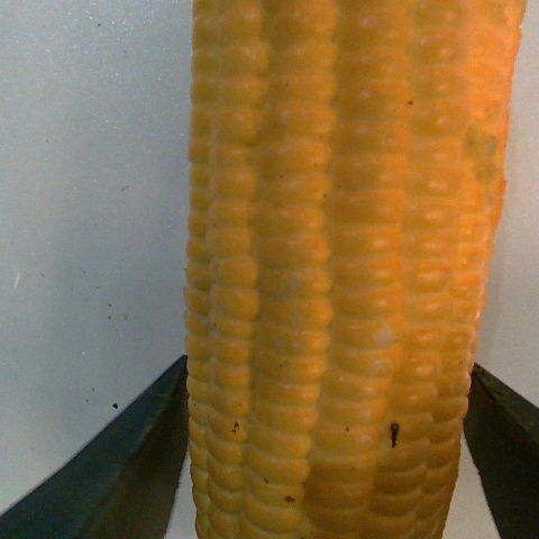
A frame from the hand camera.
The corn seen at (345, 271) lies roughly 0.050m from the fingertips.
